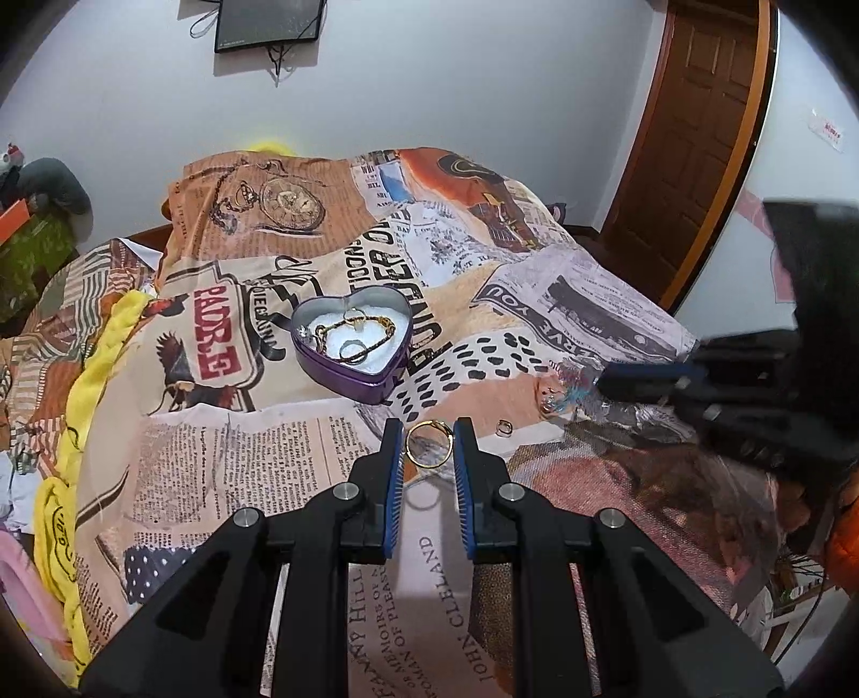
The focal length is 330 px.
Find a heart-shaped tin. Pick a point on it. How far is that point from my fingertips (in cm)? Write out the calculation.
Where the fingertips would meet: pixel (430, 432), depth ≈ 13.1 cm
Heart-shaped tin: pixel (368, 389), depth ≈ 23.5 cm
Ahead = object depth - fingertip depth = 23.5 - 13.1 = 10.4 cm
Right of the fingertips ≈ -4.5 cm
Down from the fingertips ≈ -0.4 cm
Straight-line distance = sqrt(ahead^2 + right^2 + down^2) = sqrt(10.4^2 + (-4.5)^2 + (-0.4)^2) = 11.3 cm
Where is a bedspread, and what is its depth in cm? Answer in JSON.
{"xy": [210, 420], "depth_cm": 19.7}
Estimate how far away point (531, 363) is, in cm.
23.8
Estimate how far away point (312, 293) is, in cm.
30.6
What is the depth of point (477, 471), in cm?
9.1
